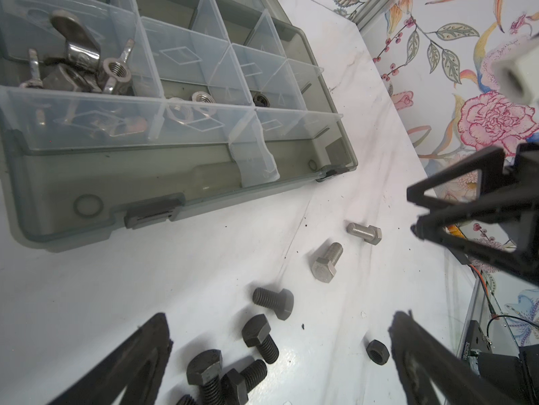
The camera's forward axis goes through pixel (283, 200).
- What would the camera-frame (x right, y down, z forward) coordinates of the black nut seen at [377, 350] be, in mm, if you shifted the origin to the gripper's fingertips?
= (111, 114, 165)
